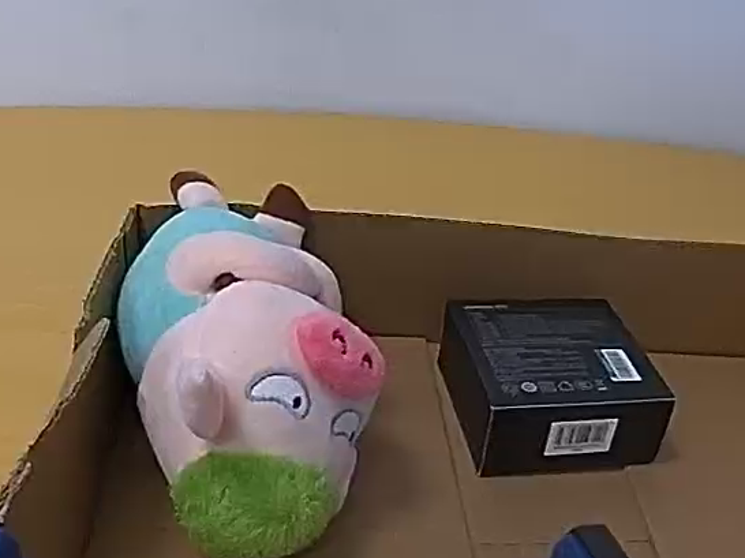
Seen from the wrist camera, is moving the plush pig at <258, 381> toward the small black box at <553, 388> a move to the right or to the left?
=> right
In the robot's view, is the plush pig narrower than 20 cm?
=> yes
